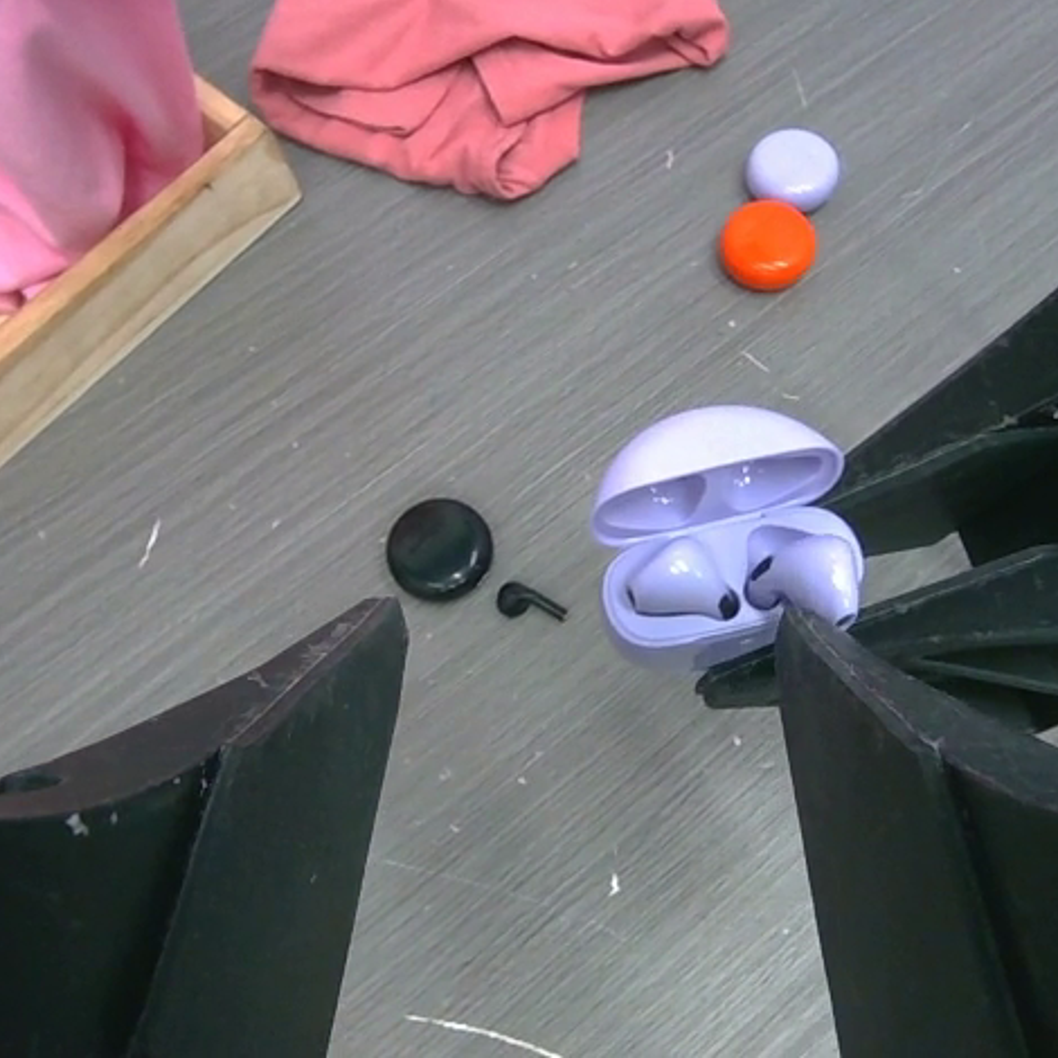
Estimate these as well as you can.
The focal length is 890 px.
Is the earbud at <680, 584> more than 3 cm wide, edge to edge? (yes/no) No.
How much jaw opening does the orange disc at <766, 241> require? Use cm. I'd estimate 4.8 cm.
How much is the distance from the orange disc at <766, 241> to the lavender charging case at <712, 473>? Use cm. Estimated: 33.4 cm.
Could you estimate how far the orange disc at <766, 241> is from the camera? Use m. Somewhere near 0.449 m.
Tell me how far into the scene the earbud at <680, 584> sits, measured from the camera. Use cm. 15.2 cm.
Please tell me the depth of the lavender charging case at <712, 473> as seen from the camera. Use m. It's about 0.151 m away.
